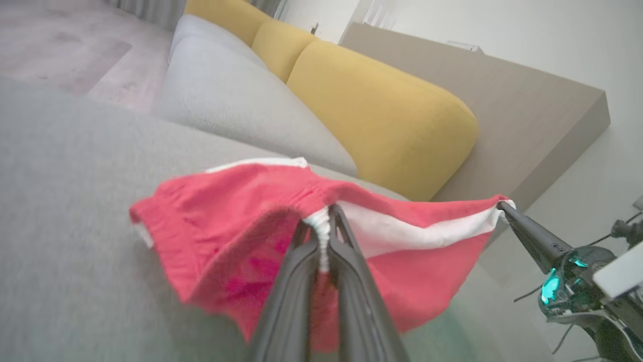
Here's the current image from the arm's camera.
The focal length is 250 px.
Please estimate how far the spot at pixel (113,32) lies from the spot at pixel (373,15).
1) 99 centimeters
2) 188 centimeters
2) 188 centimeters
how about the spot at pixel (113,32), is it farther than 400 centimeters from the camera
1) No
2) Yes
1) No
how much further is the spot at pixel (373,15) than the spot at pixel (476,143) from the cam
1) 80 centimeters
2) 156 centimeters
1) 80 centimeters
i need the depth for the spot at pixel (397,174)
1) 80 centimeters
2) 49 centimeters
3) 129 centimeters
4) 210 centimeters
1) 80 centimeters
